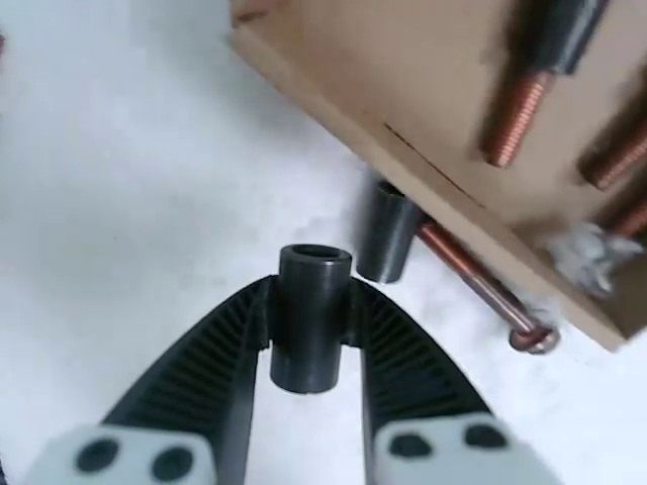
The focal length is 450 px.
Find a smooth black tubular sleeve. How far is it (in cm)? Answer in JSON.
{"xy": [313, 282], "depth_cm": 11.8}
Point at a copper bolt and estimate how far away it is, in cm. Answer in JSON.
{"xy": [531, 88], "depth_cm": 14.4}
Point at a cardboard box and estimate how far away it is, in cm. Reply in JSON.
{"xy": [398, 76], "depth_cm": 15.0}
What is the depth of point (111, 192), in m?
0.166
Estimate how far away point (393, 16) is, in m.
0.144
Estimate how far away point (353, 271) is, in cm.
17.7
